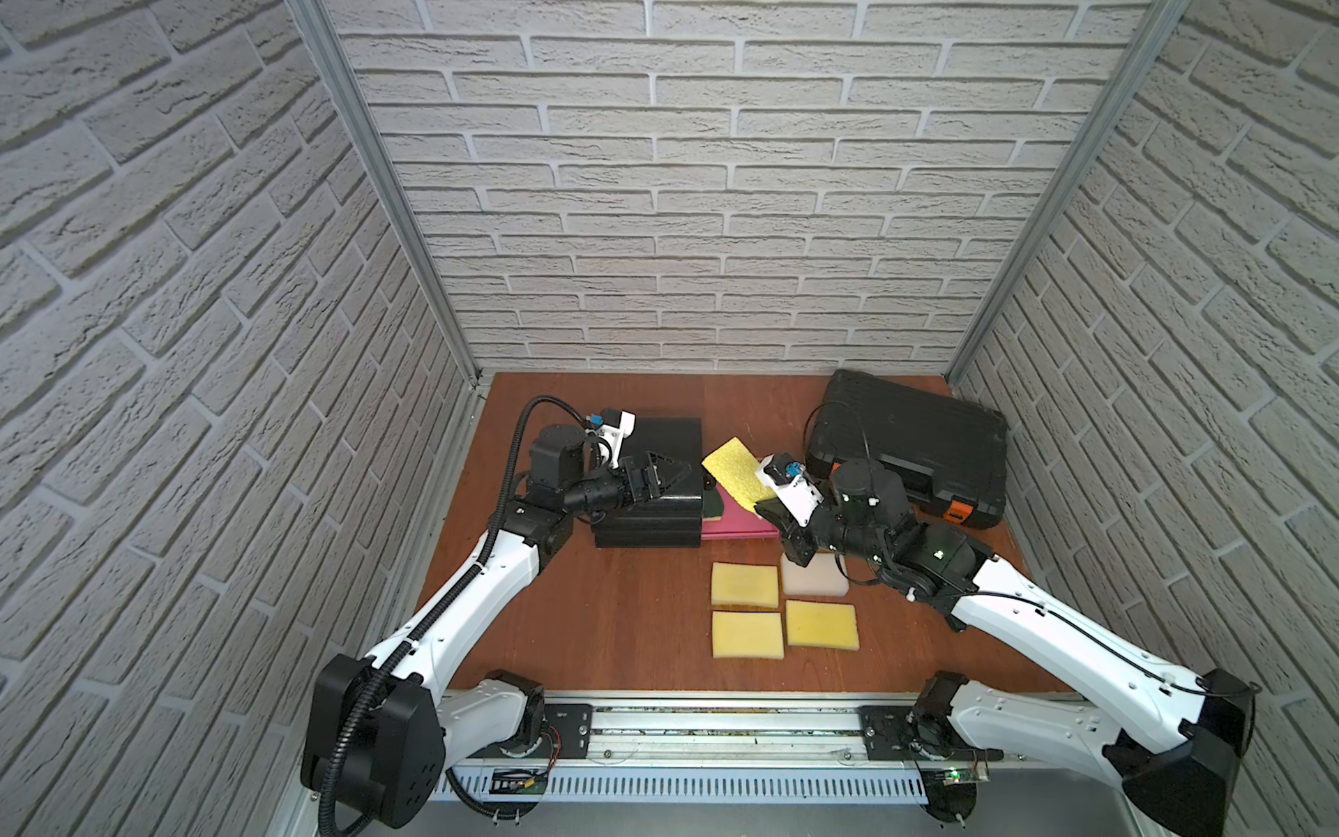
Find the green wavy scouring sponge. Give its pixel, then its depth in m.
(712, 510), 0.961 m
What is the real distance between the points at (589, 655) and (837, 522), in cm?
48.4
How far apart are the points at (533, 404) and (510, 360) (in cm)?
67.3
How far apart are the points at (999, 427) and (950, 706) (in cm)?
61.5
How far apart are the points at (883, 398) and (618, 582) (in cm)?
67.7
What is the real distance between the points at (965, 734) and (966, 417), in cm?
63.7
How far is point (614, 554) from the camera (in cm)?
94.1
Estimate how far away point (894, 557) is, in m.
0.54
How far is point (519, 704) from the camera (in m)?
0.63
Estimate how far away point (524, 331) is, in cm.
118.2
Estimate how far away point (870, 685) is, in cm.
81.3
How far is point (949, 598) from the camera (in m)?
0.50
